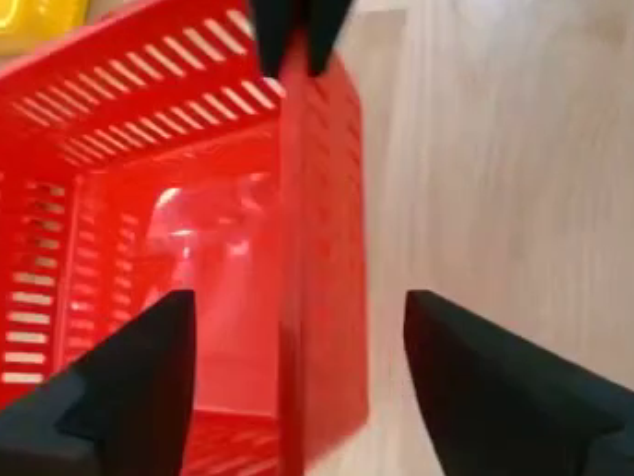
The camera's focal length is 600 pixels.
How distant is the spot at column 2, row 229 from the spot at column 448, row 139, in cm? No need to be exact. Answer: It comes to 19 cm.
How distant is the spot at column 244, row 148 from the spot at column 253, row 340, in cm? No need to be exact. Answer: It comes to 6 cm.
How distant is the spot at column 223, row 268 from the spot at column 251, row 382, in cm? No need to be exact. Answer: It comes to 4 cm.
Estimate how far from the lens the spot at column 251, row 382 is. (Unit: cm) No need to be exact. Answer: 18 cm or so.
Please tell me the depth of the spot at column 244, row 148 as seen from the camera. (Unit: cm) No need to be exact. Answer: It's roughly 20 cm from the lens.
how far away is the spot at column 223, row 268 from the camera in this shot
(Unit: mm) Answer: 193 mm from the camera.
